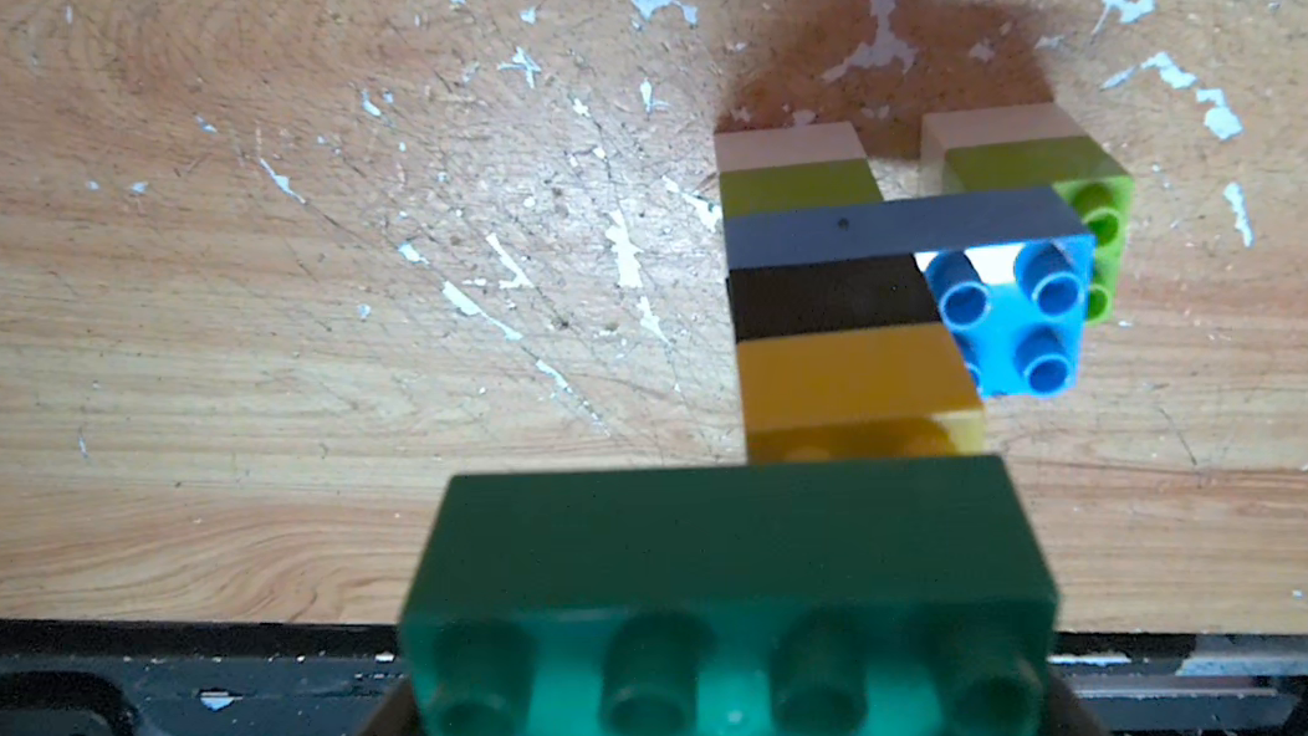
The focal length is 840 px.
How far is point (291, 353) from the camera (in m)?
0.21
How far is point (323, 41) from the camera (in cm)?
17.8
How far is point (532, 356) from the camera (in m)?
0.22
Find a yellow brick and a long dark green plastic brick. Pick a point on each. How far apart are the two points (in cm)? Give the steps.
Yellow brick: at (872, 393), depth: about 11.3 cm
Long dark green plastic brick: at (689, 647), depth: about 7.9 cm
Difference across the image: about 2.9 cm
Depth difference = 11.3 - 7.9 = 3.4 cm
Total distance = sqrt(difference across the image^2 + depth difference^2) = sqrt(2.9^2 + 3.4^2) = 4.5 cm
